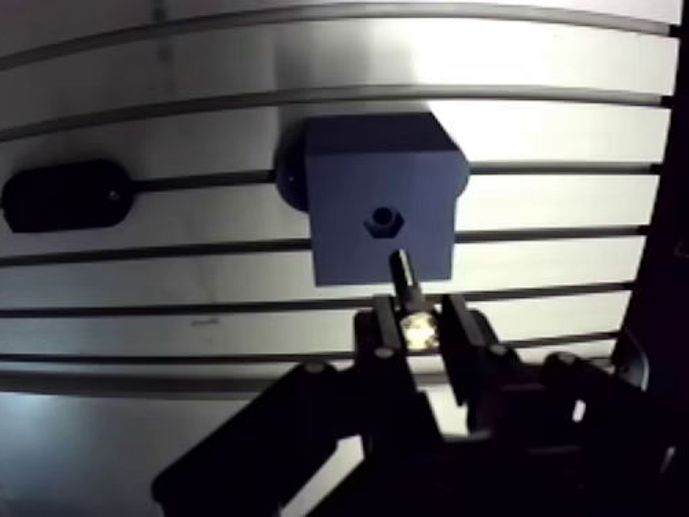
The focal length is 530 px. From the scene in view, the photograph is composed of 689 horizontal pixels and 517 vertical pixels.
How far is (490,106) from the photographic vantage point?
12.06 inches

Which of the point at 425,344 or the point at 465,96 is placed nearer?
the point at 425,344

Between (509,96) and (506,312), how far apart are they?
0.163m

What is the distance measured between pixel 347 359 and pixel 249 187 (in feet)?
0.521

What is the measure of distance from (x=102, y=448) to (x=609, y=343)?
18.78 inches

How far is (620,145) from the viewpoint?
0.319 meters

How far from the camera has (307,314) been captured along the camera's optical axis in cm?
38.2

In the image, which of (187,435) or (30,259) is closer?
(30,259)

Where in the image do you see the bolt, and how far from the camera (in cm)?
(402,279), 19.2 cm

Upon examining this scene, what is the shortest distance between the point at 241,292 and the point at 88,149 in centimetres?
14.6

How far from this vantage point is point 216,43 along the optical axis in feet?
0.920

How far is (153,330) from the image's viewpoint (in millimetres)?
387

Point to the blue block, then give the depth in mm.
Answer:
[356,165], 251 mm

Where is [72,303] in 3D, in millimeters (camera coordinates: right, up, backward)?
(-212, -35, -372)

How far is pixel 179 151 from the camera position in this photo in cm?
31.6

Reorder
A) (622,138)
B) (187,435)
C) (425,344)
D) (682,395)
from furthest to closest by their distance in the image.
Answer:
(682,395) → (187,435) → (622,138) → (425,344)

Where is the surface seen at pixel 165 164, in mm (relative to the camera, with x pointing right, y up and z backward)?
(-113, 60, -319)

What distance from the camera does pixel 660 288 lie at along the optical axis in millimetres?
1587

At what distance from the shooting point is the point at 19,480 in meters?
0.484
